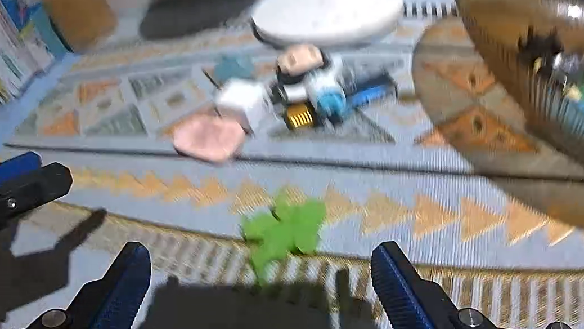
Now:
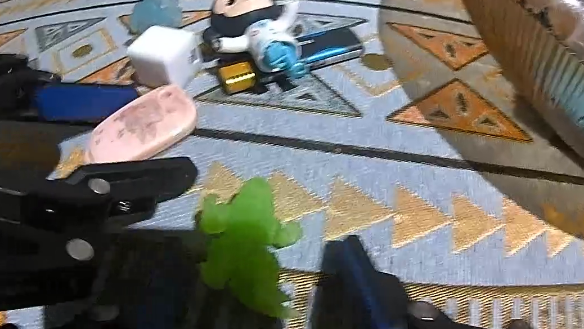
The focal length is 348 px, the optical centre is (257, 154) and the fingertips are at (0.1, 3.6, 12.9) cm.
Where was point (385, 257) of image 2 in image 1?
[406, 246]
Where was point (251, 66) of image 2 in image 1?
[310, 110]
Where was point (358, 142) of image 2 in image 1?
[390, 162]
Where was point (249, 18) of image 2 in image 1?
[306, 71]
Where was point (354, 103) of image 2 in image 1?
[389, 132]
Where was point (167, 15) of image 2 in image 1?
[242, 68]
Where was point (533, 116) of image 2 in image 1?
[542, 129]
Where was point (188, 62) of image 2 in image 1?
[262, 109]
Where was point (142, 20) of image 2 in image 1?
[223, 73]
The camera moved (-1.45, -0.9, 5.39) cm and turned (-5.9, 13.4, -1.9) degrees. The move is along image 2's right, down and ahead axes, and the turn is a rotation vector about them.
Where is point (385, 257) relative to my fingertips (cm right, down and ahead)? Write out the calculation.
In image 1: (406, 246)
Lens distortion: too large to triangulate
Estimated depth ≈ 12.1 cm
Right of the camera ≈ 4.8 cm
Down from the camera ≈ 3.9 cm
Offset = (right, down, depth) - fingertips = (4.8, 3.9, 12.1) - (0.1, 3.6, 12.9) = (4.7, 0.3, -0.8) cm
Between the fingers? maybe
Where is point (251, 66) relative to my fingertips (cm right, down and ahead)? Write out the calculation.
In image 1: (310, 110)
Lens distortion: small
Corrected for the turn = (310, 110) rotated by (5.9, -13.4, 1.9) degrees = (230, 74)
Shift in x = 230 - 251 = -21 px
Pixels from centre = 230 - 257 = -27 px
Depth = (focal length × move right - pixels from centre × move ahead) / shift = (348 × (-1.45) - (-27) × 5.39) / (-21) = (-504.6 - (-145.53)) / (-21) = -359.07 / (-21) = 17.1 cm
Right of the camera = (x - centre x) × depth / focal length = (251 - 257) × 17.1 / 348 = -0.3 cm
Down from the camera = (y - centre y) × depth / focal length = (66 - 154) × 17.1 / 348 = -4.3 cm
Offset = (right, down, depth) - fingertips = (-0.3, -4.3, 17.1) - (0.1, 3.6, 12.9) = (-0.4, -7.9, 4.2) cm
Between the fingers? no
